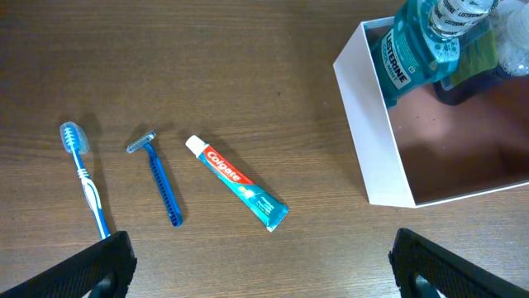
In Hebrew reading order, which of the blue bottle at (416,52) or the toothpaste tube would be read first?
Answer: the blue bottle
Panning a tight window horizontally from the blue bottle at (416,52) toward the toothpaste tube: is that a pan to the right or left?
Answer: left
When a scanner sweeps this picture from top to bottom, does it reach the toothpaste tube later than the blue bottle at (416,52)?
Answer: yes
